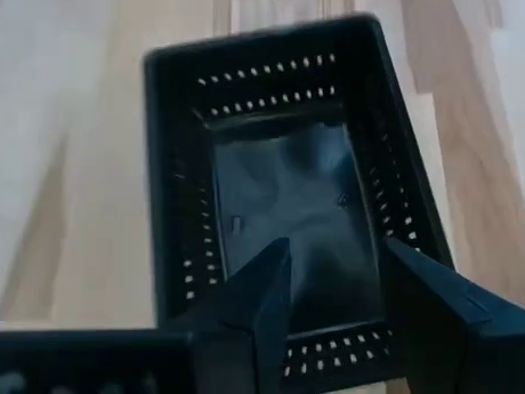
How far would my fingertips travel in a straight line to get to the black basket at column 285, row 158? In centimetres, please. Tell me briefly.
Close to 12.6 cm.
